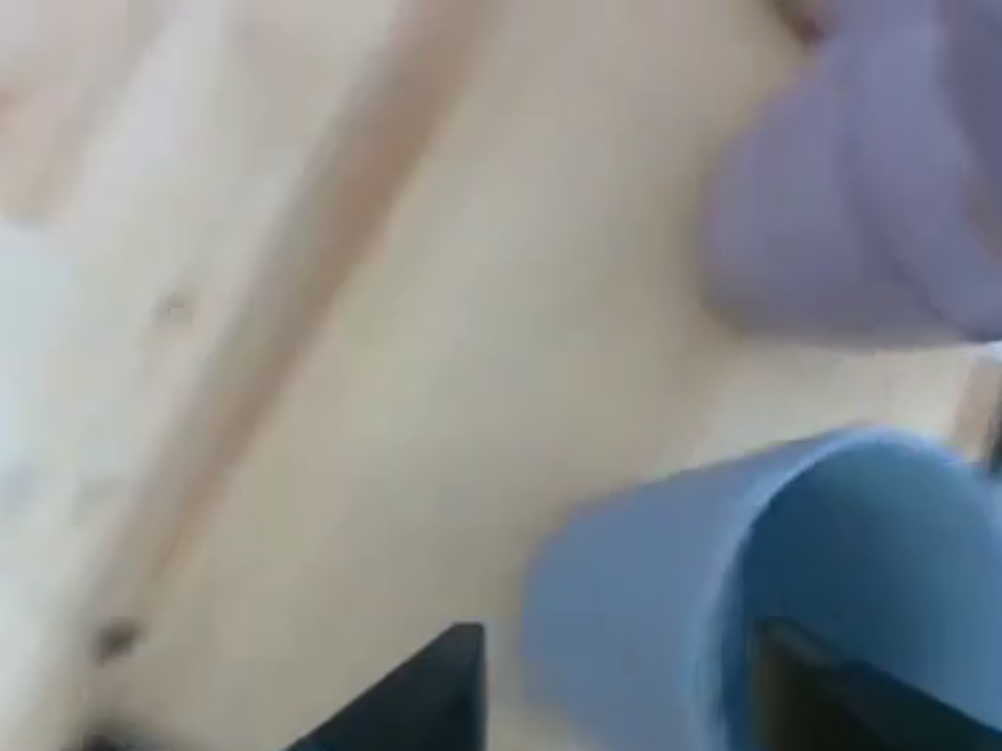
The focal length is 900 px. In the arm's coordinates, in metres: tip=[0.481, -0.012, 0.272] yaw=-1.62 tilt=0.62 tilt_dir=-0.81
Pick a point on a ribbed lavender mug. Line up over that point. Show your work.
Ribbed lavender mug: pixel (959, 193)
Spot straight below the gripper: (358, 624)
Error right in the image ≈ 0.098 m
Error up in the image ≈ 0.088 m
Image right, in the arm's axes = (cos(yaw), sin(yaw)) = (cos(-1.62), sin(-1.62)) = (-0.049, -0.999)
Image up, in the arm's axes = (-sin(yaw), cos(yaw)) = (0.999, -0.049)
Move = error right · image right + error up · image up = 0.098 · (-0.049, -0.999) + 0.088 · (0.999, -0.049) = (0.083, -0.102) m
New position = tip + move = (0.481, -0.012) + (0.083, -0.102) = (0.564, -0.114) m
Distance to move = √(0.083² + (-0.102)²) = 0.132 m
Already lined up (within 0.02 m)? 0.132 ≥ 0.02, so no
